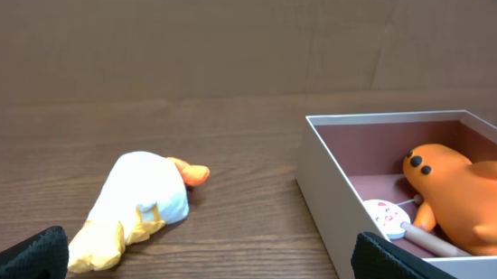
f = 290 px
- Determine the axial distance between the fingertips and the orange dinosaur toy at (457, 185). (Unit: m) Just the number.
= 0.163
- What lateral offset do the fingertips have to make up to be aligned with the orange dinosaur toy at (457, 185) (m)?
= right by 0.239
